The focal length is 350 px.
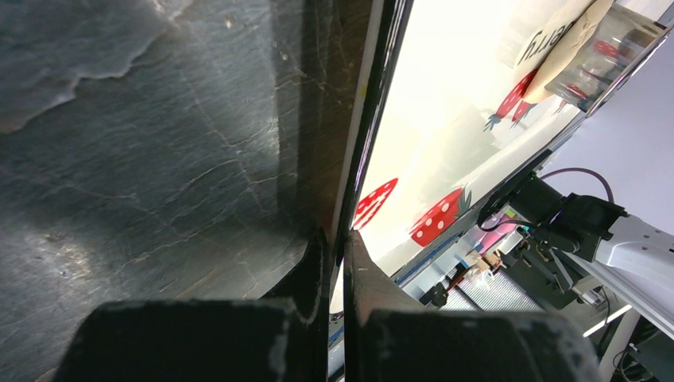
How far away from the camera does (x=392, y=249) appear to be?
262mm

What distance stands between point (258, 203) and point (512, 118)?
21.0 centimetres

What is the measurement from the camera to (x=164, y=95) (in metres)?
0.060

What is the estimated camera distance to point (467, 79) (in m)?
0.140

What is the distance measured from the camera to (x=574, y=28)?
0.186 meters

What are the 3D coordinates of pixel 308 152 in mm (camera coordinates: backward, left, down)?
(-103, 10, -12)

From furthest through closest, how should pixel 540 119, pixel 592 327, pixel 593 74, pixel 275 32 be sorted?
pixel 592 327 > pixel 540 119 > pixel 593 74 > pixel 275 32

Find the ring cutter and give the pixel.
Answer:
(621,46)

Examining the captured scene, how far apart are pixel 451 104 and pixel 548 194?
1.521 ft

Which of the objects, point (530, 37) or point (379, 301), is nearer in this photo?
point (379, 301)

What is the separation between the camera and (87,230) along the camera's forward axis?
68mm

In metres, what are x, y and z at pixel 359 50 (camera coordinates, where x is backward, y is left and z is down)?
(-0.087, -0.004, -0.036)

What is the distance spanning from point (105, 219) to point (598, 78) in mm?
245

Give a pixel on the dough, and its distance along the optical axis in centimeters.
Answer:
(566,49), 18.9 centimeters

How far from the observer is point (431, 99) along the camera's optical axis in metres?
0.131

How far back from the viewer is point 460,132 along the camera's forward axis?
18.3 cm

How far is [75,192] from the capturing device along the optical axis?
0.201ft

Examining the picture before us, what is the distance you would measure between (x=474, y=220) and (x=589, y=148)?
0.423 metres

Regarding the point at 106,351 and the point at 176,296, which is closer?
the point at 106,351
